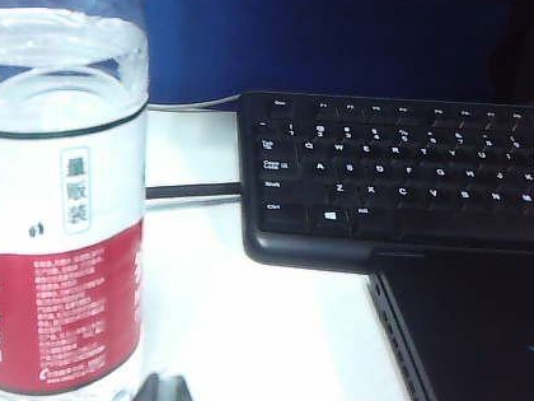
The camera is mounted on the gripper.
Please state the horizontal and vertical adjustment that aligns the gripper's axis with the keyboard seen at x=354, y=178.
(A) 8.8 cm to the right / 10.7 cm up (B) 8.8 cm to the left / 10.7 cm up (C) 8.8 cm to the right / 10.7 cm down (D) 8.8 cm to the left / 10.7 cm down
C

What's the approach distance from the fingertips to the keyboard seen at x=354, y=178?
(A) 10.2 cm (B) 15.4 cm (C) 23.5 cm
C

